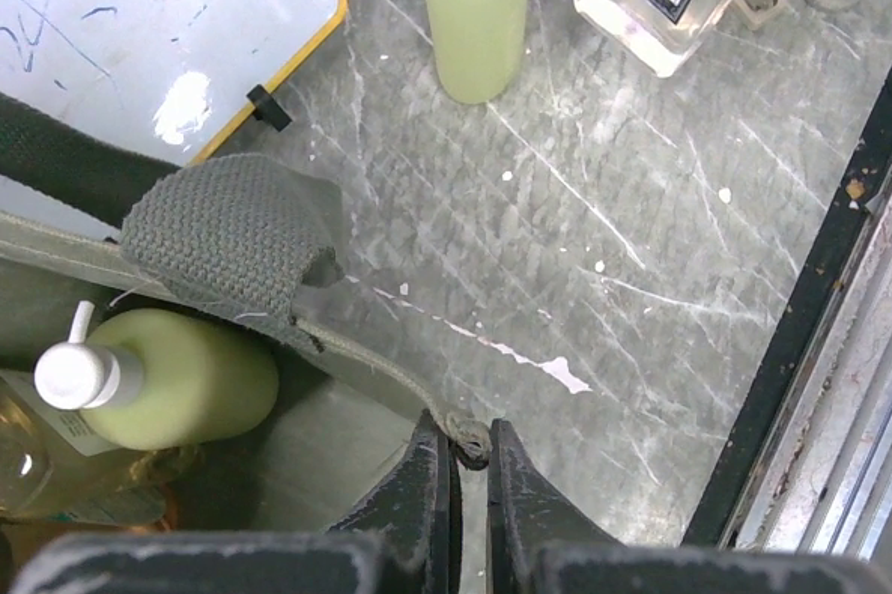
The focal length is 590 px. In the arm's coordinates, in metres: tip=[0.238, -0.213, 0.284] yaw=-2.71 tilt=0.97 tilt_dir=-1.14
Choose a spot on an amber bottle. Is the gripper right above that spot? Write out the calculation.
Amber bottle: pixel (53, 472)
Where the gripper would land: (489, 416)
Offset right in the image ≈ -0.212 m
Offset up in the image ≈ -0.027 m
Image right, in the arm's axes = (cos(yaw), sin(yaw)) = (cos(-2.71), sin(-2.71)) = (-0.908, -0.418)
Image up, in the arm's axes = (-sin(yaw), cos(yaw)) = (0.418, -0.908)
Move = offset right × image right + offset up × image up = -0.212 × (-0.908, -0.418) + (-0.027) × (0.418, -0.908) = (0.181, 0.113) m
New position = tip + move = (0.238, -0.213) + (0.181, 0.113) = (0.419, -0.100) m
Length of the move = √(0.181² + 0.113²) = 0.213 m
Lined up (within 0.02 m)? 0.213 ≥ 0.02, so no
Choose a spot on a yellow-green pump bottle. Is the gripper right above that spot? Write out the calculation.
Yellow-green pump bottle: pixel (172, 382)
Where the gripper would land: (489, 416)
Offset right in the image ≈ -0.162 m
Offset up in the image ≈ 0.017 m
Image right, in the arm's axes = (cos(yaw), sin(yaw)) = (cos(-2.71), sin(-2.71)) = (-0.908, -0.418)
Image up, in the arm's axes = (-sin(yaw), cos(yaw)) = (0.418, -0.908)
Move = offset right × image right + offset up × image up = -0.162 × (-0.908, -0.418) + 0.017 × (0.418, -0.908) = (0.154, 0.052) m
New position = tip + move = (0.238, -0.213) + (0.154, 0.052) = (0.392, -0.161) m
Length of the move = √(0.154² + 0.052²) = 0.163 m
Lined up (within 0.02 m)? 0.163 ≥ 0.02, so no
